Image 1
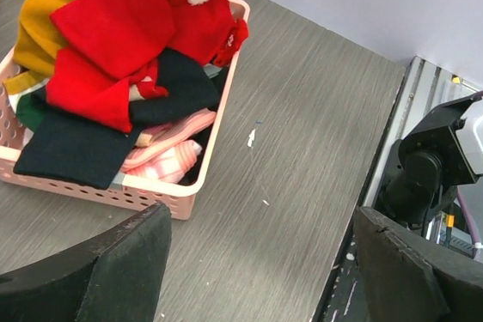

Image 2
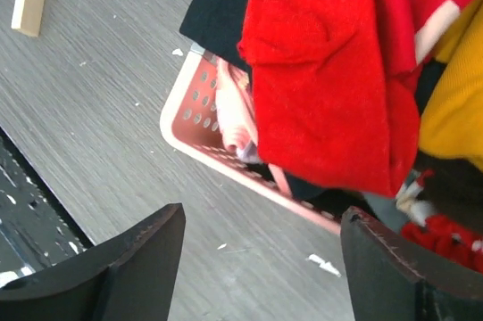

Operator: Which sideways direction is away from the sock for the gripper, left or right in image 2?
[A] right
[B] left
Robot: [B] left
